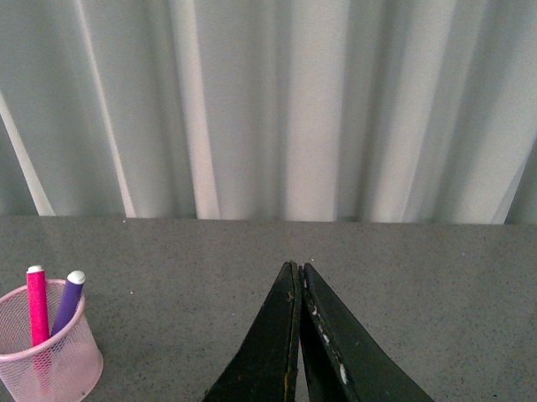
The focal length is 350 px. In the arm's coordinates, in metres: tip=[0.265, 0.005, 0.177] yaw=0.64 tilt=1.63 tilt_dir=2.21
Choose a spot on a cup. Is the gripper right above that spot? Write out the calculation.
Cup: pixel (39, 359)
Where the gripper would land: below the picture
Gap right in the picture ~ -0.195 m
Gap up in the picture ~ 0.114 m
Picture right, in the arm's axes = (cos(yaw), sin(yaw)) = (cos(0.64), sin(0.64)) = (0.802, 0.597)
Picture up, in the arm's axes = (-sin(yaw), cos(yaw)) = (-0.597, 0.802)
Move = gap right * picture right + gap up * picture up = -0.195 * (0.802, 0.597) + 0.114 * (-0.597, 0.802) = (-0.224, -0.025) m
Target = tip + move = (0.265, 0.005) + (-0.224, -0.025) = (0.041, -0.020) m
Distance to move = sqrt((-0.224)**2 + (-0.025)**2) = 0.225 m
Lined up (within 0.02 m)? 0.225 >= 0.02, so no
